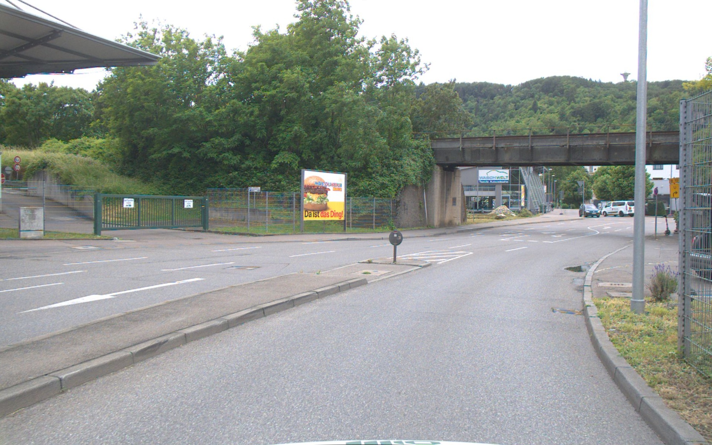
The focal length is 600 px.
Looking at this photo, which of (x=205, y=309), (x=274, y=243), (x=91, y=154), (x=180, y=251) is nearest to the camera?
(x=205, y=309)

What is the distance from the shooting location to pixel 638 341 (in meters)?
7.11

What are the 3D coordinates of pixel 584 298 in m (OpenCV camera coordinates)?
(4.33, 1.47, 11.65)

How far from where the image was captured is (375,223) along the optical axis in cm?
3876

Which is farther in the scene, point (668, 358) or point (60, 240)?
point (60, 240)

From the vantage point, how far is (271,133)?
45049 mm

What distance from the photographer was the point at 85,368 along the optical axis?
5.34 m

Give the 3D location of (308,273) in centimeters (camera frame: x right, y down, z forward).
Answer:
(-118, 116, 1328)

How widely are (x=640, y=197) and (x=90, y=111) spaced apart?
80.5 meters

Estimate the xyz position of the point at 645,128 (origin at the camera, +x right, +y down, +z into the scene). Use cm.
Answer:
(413, -125, 871)

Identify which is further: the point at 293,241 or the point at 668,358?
the point at 293,241

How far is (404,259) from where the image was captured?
18.1 metres

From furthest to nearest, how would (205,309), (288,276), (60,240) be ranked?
1. (60,240)
2. (288,276)
3. (205,309)

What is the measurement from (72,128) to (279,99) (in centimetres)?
4958

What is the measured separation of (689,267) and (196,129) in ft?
125

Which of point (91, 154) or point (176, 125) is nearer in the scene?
point (176, 125)

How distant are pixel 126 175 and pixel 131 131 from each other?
11.6 feet

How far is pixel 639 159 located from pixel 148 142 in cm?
4614

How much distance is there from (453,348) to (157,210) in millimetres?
35054

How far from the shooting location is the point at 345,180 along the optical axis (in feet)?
115

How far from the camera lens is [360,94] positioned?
135 feet

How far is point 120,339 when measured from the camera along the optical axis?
6503mm

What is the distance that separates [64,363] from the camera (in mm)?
5353
